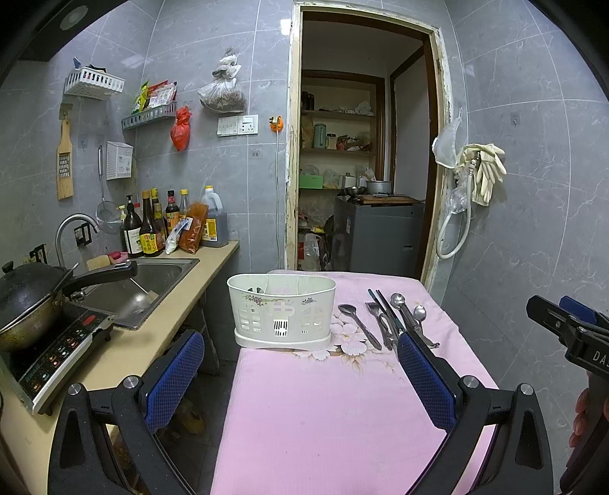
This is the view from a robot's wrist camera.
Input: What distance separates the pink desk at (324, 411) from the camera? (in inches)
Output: 11.5
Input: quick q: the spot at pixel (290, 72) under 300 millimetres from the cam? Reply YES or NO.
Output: NO
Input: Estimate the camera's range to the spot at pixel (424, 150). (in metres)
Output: 1.274
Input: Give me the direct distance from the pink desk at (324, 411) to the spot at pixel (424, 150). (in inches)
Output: 62.7
